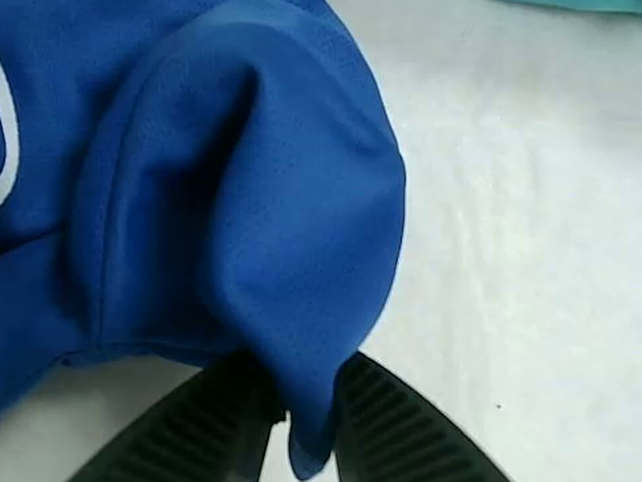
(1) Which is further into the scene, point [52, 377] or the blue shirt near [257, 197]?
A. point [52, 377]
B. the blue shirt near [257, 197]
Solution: A.
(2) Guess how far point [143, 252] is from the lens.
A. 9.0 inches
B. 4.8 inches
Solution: B.
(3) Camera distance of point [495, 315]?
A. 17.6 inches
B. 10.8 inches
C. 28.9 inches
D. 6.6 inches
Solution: D.
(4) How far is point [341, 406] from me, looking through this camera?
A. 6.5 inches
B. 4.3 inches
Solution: B.
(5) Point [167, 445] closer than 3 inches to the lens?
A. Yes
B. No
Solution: B.
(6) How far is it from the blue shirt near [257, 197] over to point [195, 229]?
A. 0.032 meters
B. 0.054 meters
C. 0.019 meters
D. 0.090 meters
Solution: C.
